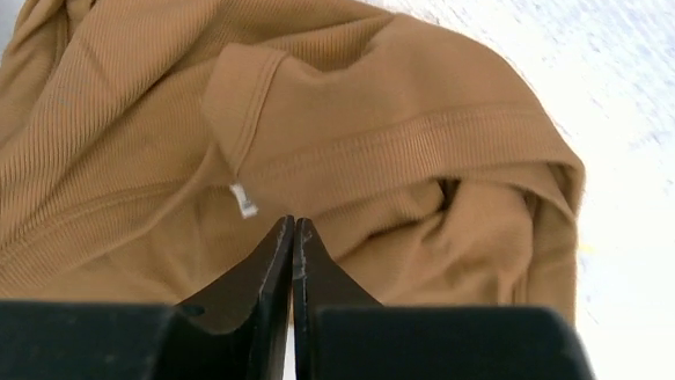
How much approach distance remains between the fingertips and the cloth at (162, 80)? Answer in centimetres.
Answer: 6.8 cm
side-to-side offset of the cloth at (162, 80) from fingertips
Answer in centimetres.
Answer: 5.6 cm to the left
